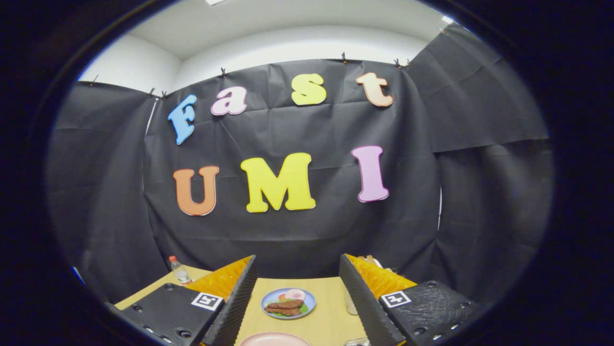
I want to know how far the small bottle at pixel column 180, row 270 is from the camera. The small bottle at pixel column 180, row 270 is at a depth of 0.417 m.
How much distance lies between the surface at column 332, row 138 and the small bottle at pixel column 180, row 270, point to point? A string stretched from the surface at column 332, row 138 to the small bottle at pixel column 180, row 270 would measure 0.991 m.
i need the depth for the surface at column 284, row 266 In camera coordinates, the surface at column 284, row 266 has a depth of 0.755 m.
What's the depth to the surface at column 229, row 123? From the lens, the surface at column 229, row 123 is about 0.838 m away.
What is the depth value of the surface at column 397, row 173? Along the camera's viewing axis, the surface at column 397, row 173 is 0.819 m out.
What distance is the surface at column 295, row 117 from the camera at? The surface at column 295, row 117 sits 0.855 m from the camera.
